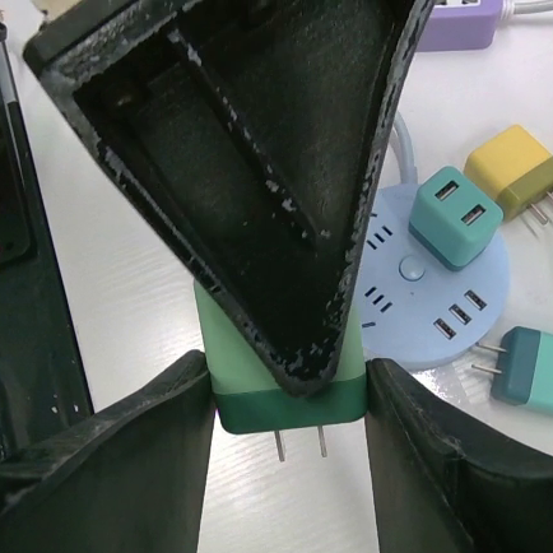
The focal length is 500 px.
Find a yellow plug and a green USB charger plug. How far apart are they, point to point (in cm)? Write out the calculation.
Yellow plug: at (512, 168), depth ≈ 29.4 cm
Green USB charger plug: at (544, 372), depth ≈ 26.2 cm
Offset in the image plane ≈ 11.6 cm
Depth offset = 29.4 - 26.2 = 3.2 cm
Distance = sqrt(offset in the image plane^2 + depth offset^2) = sqrt(11.6^2 + 3.2^2) = 12.0 cm
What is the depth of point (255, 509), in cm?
28.8
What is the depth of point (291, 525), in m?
0.28
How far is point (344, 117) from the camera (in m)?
0.10
